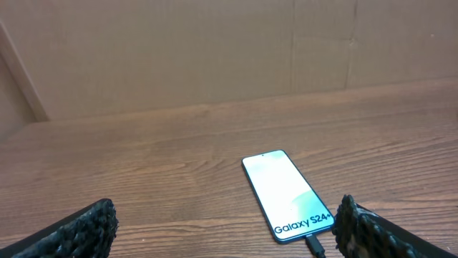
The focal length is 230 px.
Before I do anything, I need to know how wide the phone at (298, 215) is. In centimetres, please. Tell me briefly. A gripper closing on the phone at (298, 215) needs an opening of about 7.5 centimetres.
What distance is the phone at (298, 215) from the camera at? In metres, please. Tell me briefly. In camera coordinates, the phone at (298, 215) has a depth of 0.279 metres.
